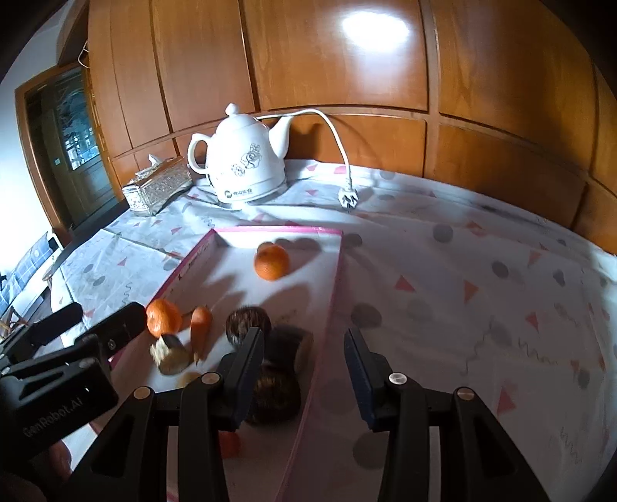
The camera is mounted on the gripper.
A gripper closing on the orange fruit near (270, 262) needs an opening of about 40 mm.
